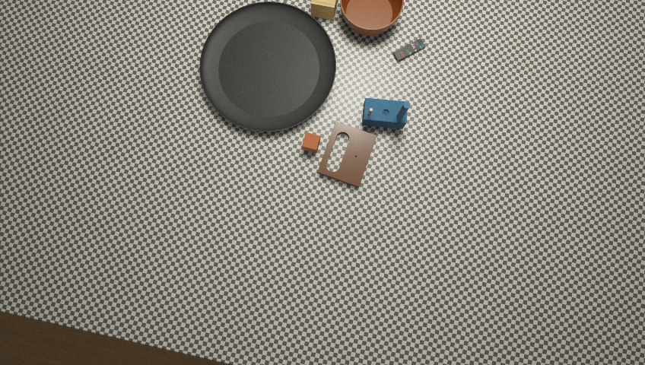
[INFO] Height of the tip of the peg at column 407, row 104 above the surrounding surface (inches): 2.7 inches
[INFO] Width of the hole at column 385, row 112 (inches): 0.5 inches
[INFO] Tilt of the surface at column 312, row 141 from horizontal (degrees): 0°
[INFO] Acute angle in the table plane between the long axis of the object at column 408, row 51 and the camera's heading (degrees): 62°
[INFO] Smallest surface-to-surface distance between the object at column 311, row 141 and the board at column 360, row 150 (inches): 0.6 inches
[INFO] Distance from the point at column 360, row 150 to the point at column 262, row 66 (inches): 10.3 inches
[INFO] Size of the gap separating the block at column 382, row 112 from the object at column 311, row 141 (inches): 3.4 inches
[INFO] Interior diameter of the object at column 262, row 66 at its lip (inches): 10.6 inches
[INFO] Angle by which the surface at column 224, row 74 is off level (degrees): 0°
